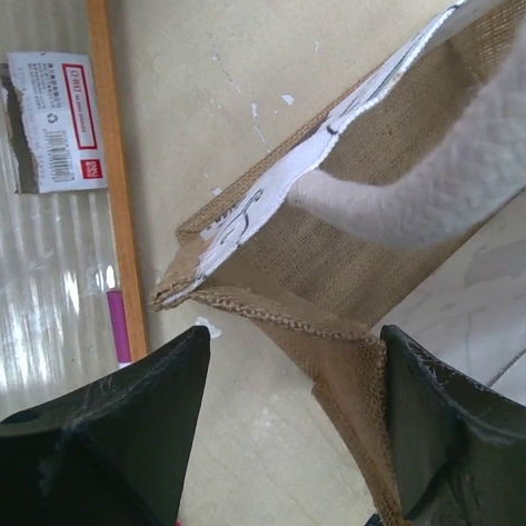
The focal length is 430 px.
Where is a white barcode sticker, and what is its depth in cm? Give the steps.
Position in the image: (55, 121)
Edge pixels: (46, 52), (66, 190)
Span in pixels = sqrt((66 - 46)^2 + (190 - 52)^2) = 139 px
True span: about 6.8 cm
Distance = focal length * true span / span in pixels = 430 * 6.8 / 139 = 21.0 cm
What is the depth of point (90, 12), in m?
0.21
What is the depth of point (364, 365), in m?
0.14
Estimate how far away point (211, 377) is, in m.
0.27
